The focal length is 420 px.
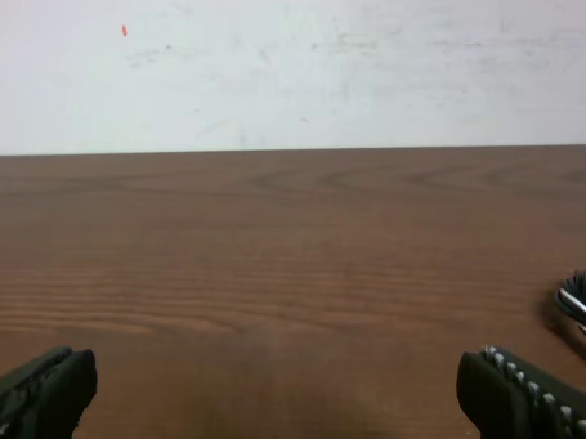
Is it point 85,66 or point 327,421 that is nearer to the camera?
point 327,421

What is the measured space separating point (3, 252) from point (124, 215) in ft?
0.395

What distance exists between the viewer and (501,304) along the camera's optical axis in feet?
1.115

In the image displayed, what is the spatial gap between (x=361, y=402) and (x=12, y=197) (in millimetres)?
471

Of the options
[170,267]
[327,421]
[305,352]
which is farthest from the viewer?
[170,267]

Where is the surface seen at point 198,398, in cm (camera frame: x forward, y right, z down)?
(26.8, -6.1, 11.6)

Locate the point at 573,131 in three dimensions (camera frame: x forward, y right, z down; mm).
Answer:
(604, 399, -125)

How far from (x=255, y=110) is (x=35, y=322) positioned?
375mm

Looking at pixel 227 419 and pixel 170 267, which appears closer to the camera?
pixel 227 419

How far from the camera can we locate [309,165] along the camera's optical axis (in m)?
0.561

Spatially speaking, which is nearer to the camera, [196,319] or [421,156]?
[196,319]

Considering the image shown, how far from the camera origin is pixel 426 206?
1.542 feet

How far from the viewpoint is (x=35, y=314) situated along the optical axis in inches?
13.03

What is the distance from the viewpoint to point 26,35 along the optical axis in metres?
0.516

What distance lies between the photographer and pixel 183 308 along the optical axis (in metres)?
0.336

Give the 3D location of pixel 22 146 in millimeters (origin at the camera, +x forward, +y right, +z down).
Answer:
(592, -393, -107)

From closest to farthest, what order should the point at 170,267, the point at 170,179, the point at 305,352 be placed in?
1. the point at 305,352
2. the point at 170,267
3. the point at 170,179

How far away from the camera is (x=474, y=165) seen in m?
0.556

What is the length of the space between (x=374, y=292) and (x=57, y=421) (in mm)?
293

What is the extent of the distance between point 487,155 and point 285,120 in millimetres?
283

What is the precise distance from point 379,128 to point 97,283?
417mm

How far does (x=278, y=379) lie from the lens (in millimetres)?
281

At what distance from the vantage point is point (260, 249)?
1.326 feet
